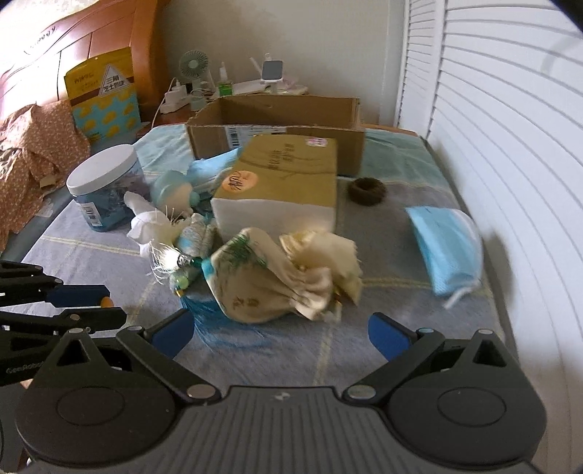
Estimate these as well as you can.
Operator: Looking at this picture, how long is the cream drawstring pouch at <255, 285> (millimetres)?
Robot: 81
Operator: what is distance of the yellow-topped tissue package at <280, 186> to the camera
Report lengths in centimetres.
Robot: 20.8
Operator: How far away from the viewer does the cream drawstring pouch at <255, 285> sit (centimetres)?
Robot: 18.2
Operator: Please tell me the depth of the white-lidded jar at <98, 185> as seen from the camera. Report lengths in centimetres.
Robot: 24.1
